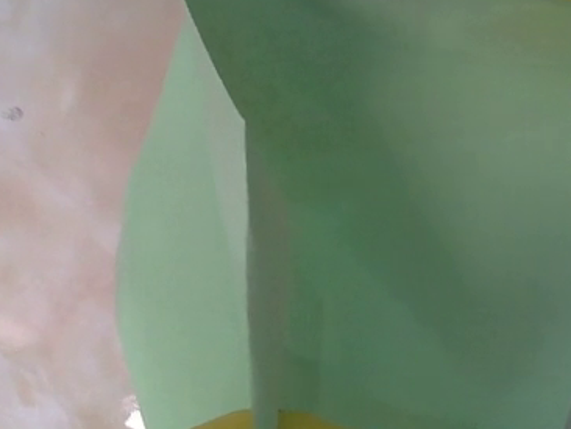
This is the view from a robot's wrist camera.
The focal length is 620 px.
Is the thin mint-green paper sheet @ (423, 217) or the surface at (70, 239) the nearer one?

thin mint-green paper sheet @ (423, 217)

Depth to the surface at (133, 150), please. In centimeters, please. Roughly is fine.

13

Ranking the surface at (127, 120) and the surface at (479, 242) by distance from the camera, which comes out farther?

surface at (127, 120)

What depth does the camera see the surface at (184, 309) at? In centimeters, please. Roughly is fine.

11

